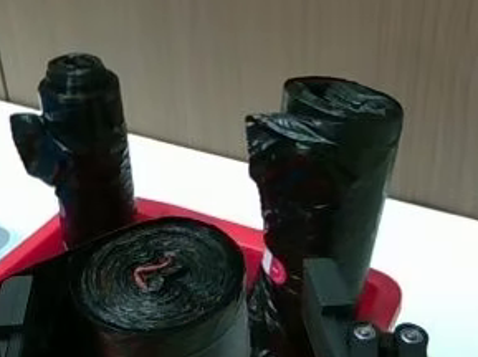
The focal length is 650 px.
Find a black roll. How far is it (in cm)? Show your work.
Location: (159, 290)
Edge pixels: (90, 323), (245, 315)
Size in pixels = √((245 - 90)² + (323 - 315)²) = 155 px
True size ≈ 3.7 cm
Distance = focal length × true size / size in pixels = 650 × 3.7 / 155 = 15.5 cm
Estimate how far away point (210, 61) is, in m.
0.506
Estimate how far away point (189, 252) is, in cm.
16.9
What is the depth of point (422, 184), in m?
0.443
